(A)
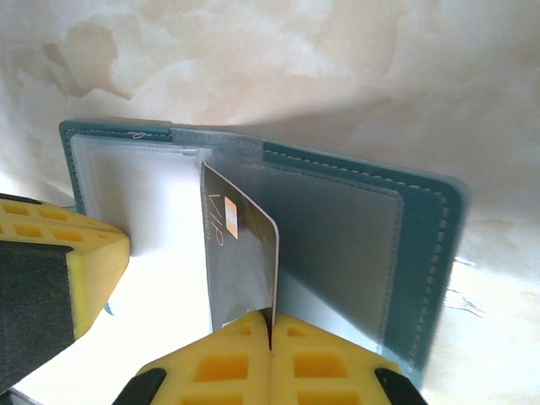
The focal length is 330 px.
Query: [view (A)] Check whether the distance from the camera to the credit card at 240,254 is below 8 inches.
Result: yep
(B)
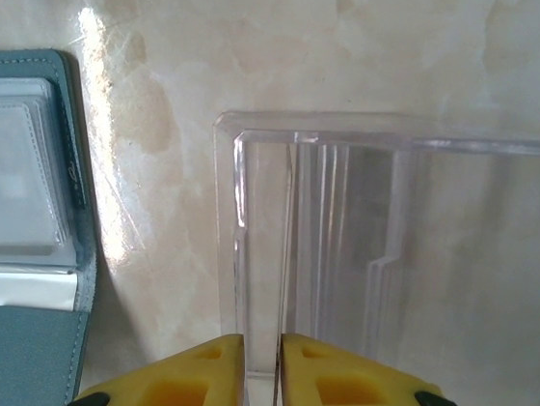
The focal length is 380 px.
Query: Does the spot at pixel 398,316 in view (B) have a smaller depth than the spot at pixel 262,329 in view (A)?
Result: nope
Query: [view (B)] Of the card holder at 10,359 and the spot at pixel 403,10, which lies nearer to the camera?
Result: the spot at pixel 403,10
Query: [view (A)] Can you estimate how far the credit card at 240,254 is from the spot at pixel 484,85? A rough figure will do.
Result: 3 inches
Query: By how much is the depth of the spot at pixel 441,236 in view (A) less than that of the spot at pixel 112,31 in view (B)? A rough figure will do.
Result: 1 inch
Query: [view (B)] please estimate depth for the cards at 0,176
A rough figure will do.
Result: 5 inches
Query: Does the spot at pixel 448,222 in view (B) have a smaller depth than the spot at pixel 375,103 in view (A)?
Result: nope
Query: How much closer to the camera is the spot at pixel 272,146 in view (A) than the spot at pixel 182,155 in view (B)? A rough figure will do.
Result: 1 inch
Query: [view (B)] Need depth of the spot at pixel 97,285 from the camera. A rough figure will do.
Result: 6 inches
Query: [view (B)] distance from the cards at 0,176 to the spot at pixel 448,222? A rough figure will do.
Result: 6 inches
